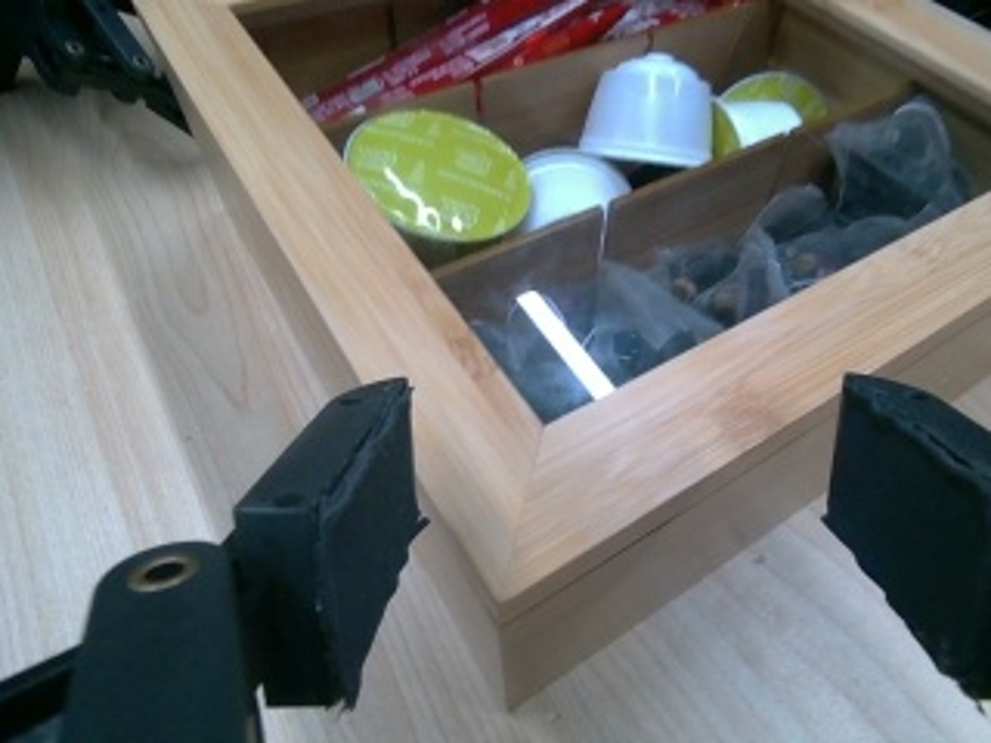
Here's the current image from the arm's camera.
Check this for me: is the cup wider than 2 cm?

Yes.

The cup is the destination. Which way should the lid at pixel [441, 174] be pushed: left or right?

right

